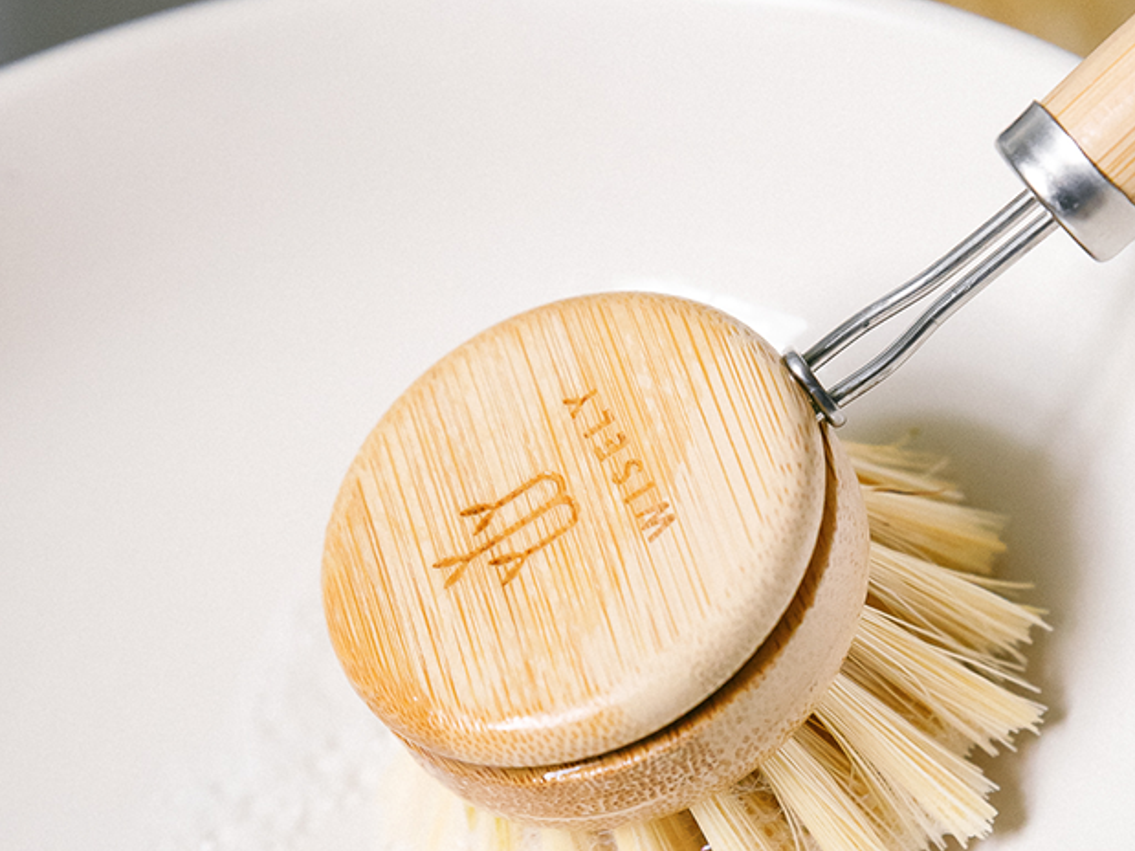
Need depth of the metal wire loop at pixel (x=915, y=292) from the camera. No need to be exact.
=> about 0.30 m
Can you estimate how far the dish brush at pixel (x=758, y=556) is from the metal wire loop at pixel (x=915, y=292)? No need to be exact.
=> about 0.03 m
